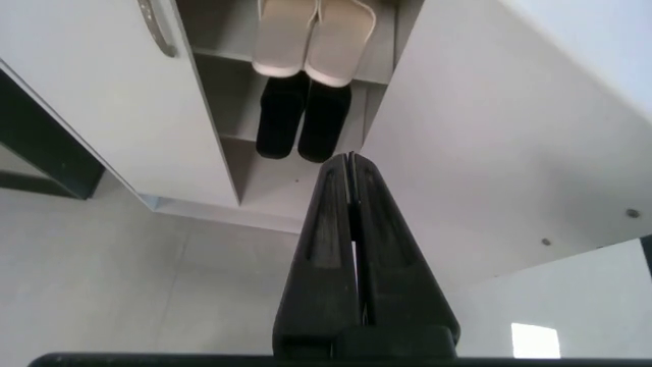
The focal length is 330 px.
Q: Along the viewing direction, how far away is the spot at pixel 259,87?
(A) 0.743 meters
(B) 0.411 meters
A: A
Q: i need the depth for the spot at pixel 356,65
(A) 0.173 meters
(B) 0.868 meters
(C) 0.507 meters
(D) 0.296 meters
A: C
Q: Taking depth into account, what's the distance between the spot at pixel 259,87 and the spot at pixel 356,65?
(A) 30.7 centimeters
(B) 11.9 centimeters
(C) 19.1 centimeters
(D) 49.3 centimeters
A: A
